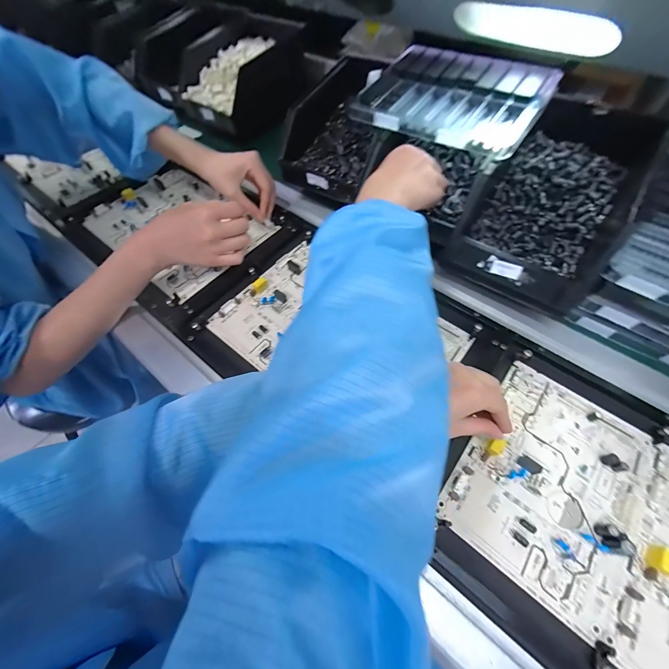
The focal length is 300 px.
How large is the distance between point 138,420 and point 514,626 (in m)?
0.351

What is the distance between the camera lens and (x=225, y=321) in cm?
40.1

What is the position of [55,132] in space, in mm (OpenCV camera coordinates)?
(-413, -299, 443)

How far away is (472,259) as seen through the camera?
14.49 inches

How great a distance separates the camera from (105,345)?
1.705ft

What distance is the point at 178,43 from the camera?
0.595m

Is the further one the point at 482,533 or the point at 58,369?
the point at 58,369

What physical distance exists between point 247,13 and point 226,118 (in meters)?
0.260

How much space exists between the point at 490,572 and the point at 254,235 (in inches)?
19.71

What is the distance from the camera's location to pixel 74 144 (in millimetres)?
465

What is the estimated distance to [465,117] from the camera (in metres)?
0.380

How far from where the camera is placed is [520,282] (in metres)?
0.349

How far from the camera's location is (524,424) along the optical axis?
1.044ft

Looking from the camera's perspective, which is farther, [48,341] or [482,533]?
[48,341]

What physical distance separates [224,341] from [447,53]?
49.7 centimetres

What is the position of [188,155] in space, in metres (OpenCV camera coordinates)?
(-0.220, -0.270, 0.451)

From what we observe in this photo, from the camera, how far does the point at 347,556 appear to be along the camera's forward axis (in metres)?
0.107

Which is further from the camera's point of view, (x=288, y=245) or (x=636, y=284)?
(x=288, y=245)

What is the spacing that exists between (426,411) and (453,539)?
17.2 centimetres

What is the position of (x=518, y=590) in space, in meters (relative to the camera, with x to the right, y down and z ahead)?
(0.153, 0.213, 0.249)

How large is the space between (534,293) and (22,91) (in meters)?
0.704

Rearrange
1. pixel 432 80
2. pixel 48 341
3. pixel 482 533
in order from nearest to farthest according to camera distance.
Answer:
1. pixel 482 533
2. pixel 48 341
3. pixel 432 80

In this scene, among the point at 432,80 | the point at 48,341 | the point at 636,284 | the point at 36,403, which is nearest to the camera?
the point at 636,284
